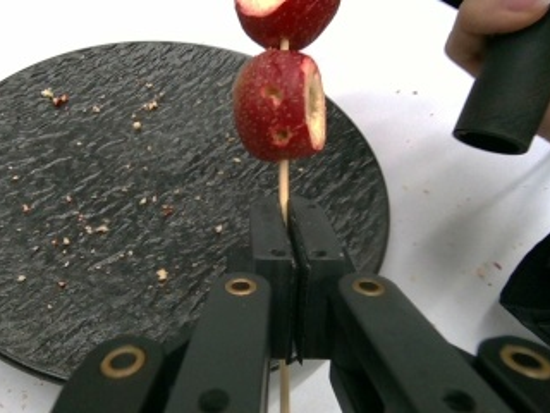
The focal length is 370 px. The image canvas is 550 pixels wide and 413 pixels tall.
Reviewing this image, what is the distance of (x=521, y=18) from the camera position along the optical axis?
0.122 meters

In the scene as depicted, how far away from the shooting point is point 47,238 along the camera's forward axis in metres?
0.146

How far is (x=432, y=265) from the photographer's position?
196 millimetres

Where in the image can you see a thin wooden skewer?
(284, 184)

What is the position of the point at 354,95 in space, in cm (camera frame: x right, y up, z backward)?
(5.8, 8.2, -28.1)

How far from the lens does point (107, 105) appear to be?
0.664 ft

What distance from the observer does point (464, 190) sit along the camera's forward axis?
23.8cm

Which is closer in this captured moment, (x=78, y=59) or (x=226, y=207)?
(x=226, y=207)

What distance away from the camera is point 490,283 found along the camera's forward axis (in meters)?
0.197

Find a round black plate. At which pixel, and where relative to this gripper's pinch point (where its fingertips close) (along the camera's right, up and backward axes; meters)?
(52, 172), offset (-0.105, 0.023, -0.054)

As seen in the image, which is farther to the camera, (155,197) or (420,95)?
(420,95)

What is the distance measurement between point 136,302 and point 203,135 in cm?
10.4

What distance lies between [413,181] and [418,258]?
0.057 meters

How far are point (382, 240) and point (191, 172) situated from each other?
9.8 centimetres

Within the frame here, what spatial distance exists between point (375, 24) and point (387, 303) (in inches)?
14.11

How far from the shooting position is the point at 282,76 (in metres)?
0.081

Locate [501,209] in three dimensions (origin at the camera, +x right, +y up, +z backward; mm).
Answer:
(134, -2, -234)

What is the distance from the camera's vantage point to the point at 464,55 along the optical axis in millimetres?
145

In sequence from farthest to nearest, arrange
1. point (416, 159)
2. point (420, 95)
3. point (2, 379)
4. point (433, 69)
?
point (433, 69) → point (420, 95) → point (416, 159) → point (2, 379)
